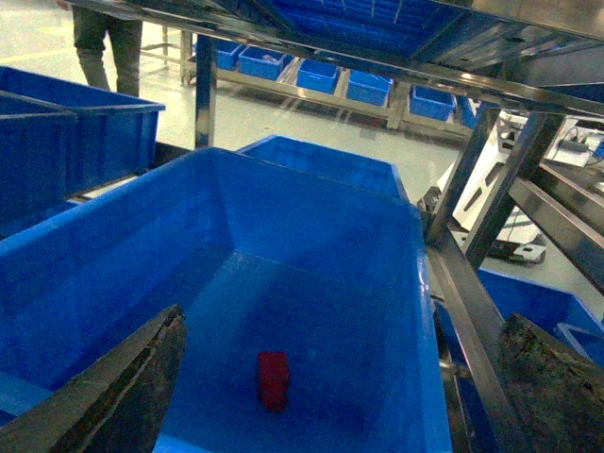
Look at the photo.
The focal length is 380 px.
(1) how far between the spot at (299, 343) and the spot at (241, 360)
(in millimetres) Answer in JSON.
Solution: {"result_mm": 79}
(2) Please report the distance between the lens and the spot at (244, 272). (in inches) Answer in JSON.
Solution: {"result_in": 23}
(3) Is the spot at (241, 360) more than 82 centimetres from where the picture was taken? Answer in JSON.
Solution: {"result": false}
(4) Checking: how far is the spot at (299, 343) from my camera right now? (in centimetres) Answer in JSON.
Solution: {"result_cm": 48}
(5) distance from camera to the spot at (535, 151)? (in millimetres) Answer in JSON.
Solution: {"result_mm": 792}
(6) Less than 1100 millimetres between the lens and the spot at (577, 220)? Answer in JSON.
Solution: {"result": true}
